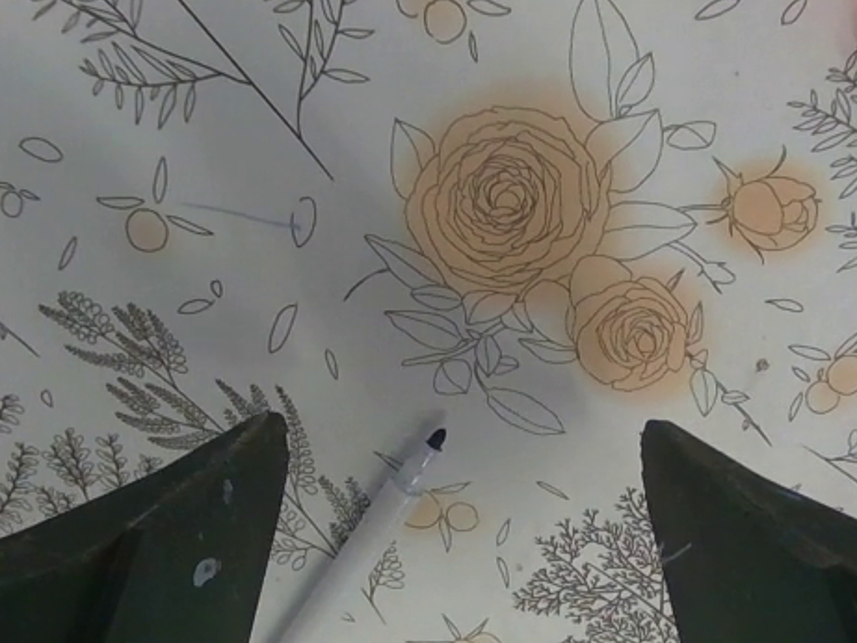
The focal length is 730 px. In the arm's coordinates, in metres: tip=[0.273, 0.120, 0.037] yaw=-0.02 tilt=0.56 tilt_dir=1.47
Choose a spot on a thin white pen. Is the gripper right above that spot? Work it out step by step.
Thin white pen: pixel (395, 498)
Spot straight below the gripper: (459, 396)
Offset right in the image ≈ -0.015 m
Offset up in the image ≈ -0.022 m
Image right, in the arm's axes = (cos(yaw), sin(yaw)) = (cos(-0.02), sin(-0.02)) = (1.000, -0.020)
Image up, in the arm's axes = (-sin(yaw), cos(yaw)) = (0.020, 1.000)
Move = offset right × image right + offset up × image up = -0.015 × (1.000, -0.020) + (-0.022) × (0.020, 1.000) = (-0.015, -0.022) m
Goal = tip + move = (0.273, 0.120) + (-0.015, -0.022) = (0.258, 0.098) m
Distance to move = √((-0.015)² + (-0.022)²) = 0.027 m
Lined up (within 0.02 m)? 0.027 ≥ 0.02, so no
